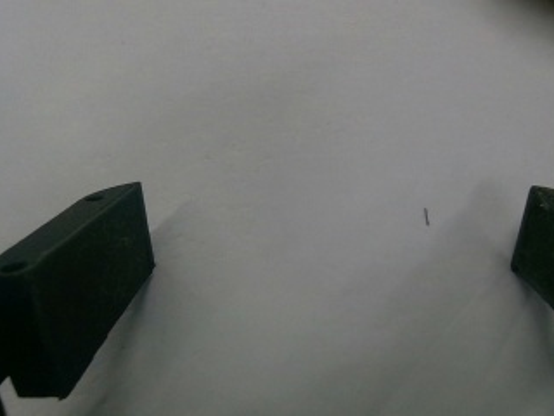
Prompt: Find the depth of the spot at pixel x=2, y=59. I need it in inches.
Response: about 5.2 inches

Prompt: What's the depth to the spot at pixel x=291, y=181? I need it in inches.
Response: about 4.3 inches

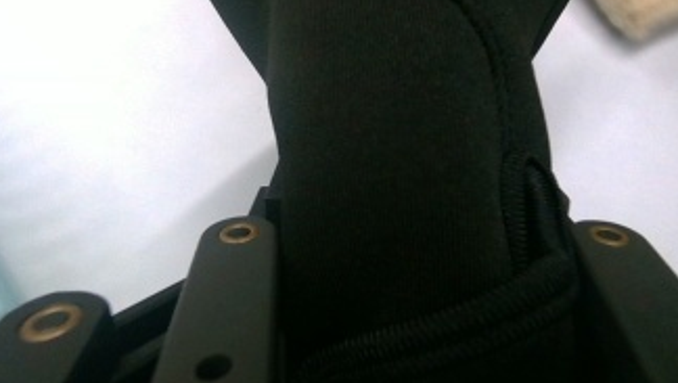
Prompt: Find the depth of the spot at pixel x=616, y=13. I need it in inches.
Response: about 7.9 inches

Prompt: What's the depth to the spot at pixel x=325, y=21? I need it in inches.
Response: about 3.0 inches

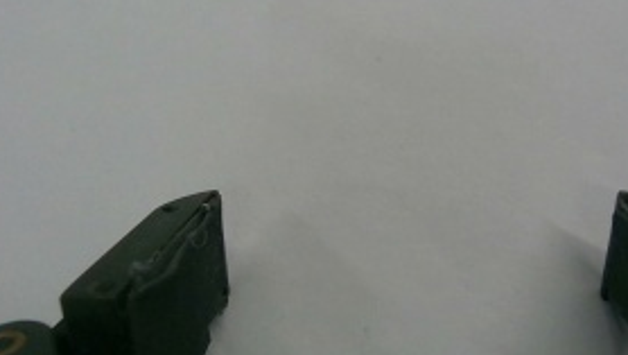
Prompt: Find the depth of the spot at pixel x=518, y=333. I need it in inches.
Response: about 3.8 inches

Prompt: What's the depth to the spot at pixel x=172, y=166? I need it in inches.
Response: about 4.9 inches

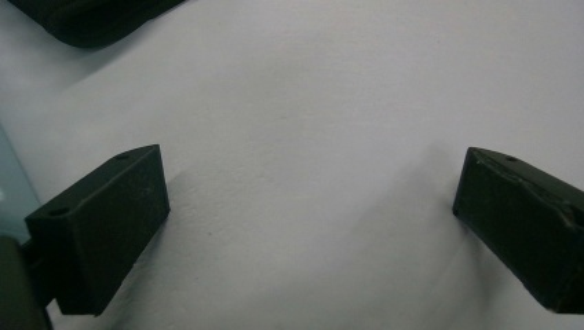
Prompt: Find the depth of the spot at pixel x=108, y=246. I need it in inches.
Response: about 2.5 inches

Prompt: What's the depth to the spot at pixel x=401, y=274? I need it in inches.
Response: about 3.6 inches

